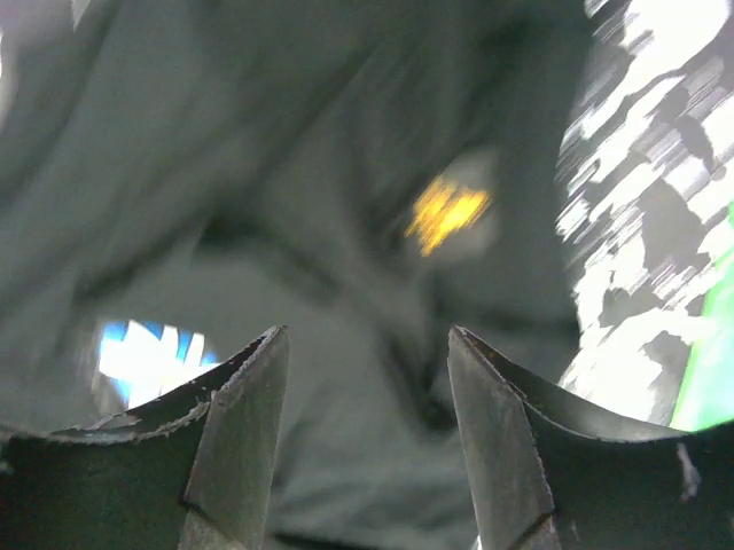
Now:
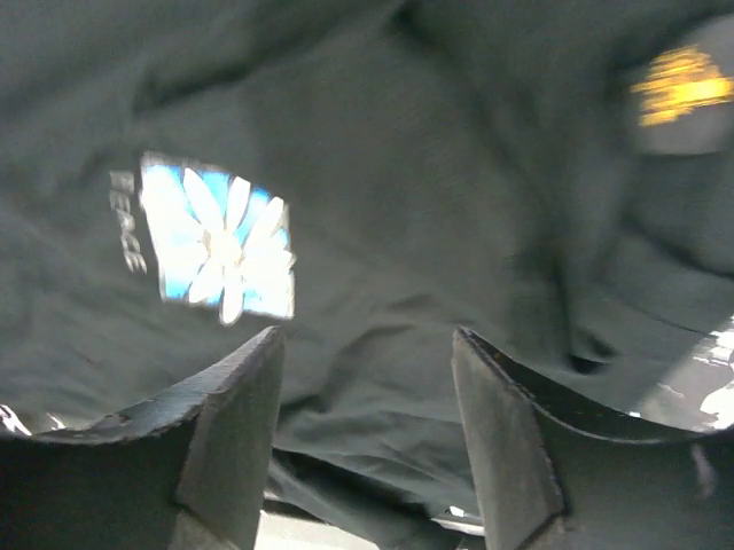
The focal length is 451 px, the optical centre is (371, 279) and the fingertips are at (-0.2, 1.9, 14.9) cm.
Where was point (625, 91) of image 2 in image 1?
[401, 237]
